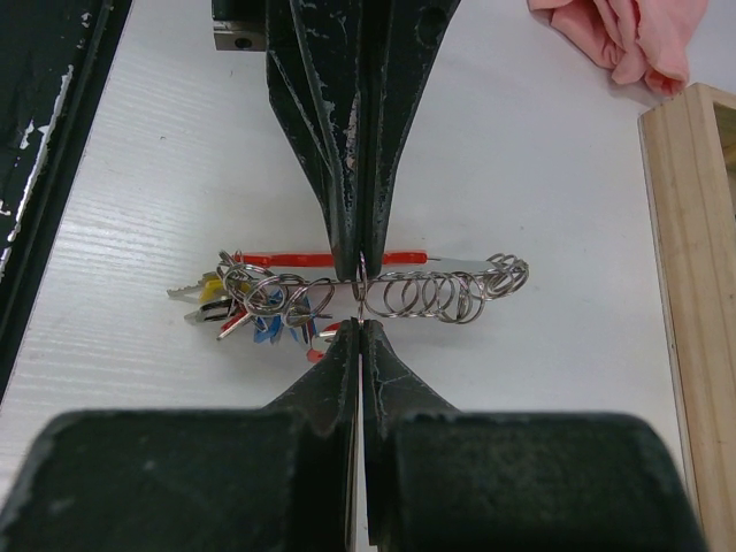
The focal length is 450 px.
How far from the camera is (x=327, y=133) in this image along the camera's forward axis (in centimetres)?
12.3

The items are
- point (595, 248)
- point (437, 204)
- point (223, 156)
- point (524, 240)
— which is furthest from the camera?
point (595, 248)

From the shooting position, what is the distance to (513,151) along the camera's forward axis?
1.071 ft

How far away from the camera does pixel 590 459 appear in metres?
0.032

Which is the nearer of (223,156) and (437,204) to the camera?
(223,156)

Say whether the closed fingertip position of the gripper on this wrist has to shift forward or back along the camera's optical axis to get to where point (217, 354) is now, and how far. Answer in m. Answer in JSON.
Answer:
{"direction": "forward", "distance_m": 0.073}

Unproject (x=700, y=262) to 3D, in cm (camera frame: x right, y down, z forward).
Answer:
(24.5, -1.1, 32.6)

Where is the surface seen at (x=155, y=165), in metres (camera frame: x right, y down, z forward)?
(-0.110, -0.058, 0.232)

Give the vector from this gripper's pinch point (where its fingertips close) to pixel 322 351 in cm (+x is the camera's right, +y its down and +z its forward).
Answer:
(-2.2, 2.3, 9.0)

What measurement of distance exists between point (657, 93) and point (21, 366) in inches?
19.73

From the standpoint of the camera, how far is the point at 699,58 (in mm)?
445

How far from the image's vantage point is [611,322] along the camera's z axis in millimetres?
324

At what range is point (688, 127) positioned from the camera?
0.346 metres

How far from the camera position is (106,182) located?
22.1 cm

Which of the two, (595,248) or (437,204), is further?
(595,248)

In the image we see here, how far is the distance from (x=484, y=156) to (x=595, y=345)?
0.504 ft

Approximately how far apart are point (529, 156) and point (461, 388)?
0.179 meters

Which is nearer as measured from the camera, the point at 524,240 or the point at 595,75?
the point at 524,240

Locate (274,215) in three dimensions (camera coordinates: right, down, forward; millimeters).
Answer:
(-52, -34, 249)

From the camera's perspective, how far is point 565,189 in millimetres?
337

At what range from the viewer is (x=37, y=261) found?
203 mm

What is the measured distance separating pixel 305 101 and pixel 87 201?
13.9cm

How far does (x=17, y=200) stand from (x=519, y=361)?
11.22 inches

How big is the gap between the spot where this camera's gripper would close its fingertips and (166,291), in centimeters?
12.1

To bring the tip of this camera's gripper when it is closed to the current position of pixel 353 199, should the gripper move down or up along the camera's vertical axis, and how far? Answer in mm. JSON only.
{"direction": "up", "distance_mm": 40}

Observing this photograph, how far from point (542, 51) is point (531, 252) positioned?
177 millimetres

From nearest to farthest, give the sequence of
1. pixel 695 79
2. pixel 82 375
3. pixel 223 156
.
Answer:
pixel 82 375 → pixel 223 156 → pixel 695 79
